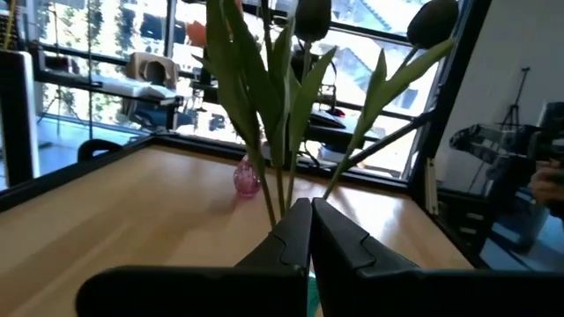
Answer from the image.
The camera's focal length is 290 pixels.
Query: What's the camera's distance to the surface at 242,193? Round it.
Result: 0.6 meters.
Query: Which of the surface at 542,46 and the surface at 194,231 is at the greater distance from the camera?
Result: The surface at 542,46.
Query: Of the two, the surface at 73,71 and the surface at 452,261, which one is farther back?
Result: The surface at 73,71.
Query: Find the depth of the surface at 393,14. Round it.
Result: 3.1 meters.
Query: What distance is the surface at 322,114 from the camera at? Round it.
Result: 1.4 meters.
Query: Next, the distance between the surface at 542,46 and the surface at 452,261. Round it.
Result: 3.6 meters.
